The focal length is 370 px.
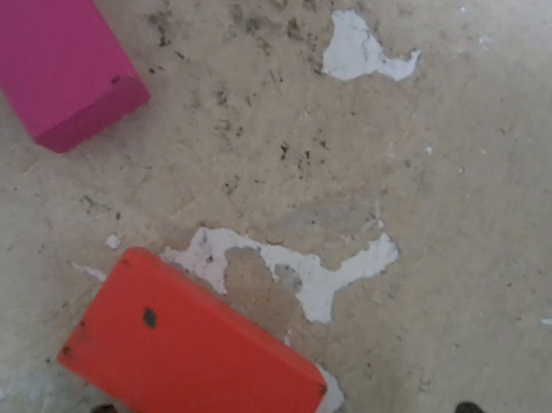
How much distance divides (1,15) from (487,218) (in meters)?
0.142

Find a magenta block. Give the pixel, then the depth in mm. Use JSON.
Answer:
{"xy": [21, 15], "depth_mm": 90}

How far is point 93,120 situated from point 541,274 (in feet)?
0.460

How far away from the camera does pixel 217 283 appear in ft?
0.345

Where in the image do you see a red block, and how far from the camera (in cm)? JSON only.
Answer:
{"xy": [193, 368], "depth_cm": 8.8}

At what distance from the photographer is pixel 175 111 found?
0.108 metres

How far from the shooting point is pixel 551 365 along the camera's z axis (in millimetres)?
115

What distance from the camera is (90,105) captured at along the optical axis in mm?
91

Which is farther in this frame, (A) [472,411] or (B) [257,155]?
(B) [257,155]

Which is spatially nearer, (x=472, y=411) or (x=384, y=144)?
(x=472, y=411)

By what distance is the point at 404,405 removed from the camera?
108 mm

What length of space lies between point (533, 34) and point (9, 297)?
176 millimetres

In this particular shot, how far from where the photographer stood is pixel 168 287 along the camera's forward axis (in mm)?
89

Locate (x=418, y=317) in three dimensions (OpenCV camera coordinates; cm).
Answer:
(4.4, 3.2, 11.1)

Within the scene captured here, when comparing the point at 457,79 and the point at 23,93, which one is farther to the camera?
the point at 457,79

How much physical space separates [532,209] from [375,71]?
0.066m

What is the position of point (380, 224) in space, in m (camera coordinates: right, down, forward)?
(0.032, 0.005, 0.112)

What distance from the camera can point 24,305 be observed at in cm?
9.9

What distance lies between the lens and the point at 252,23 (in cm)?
11.2
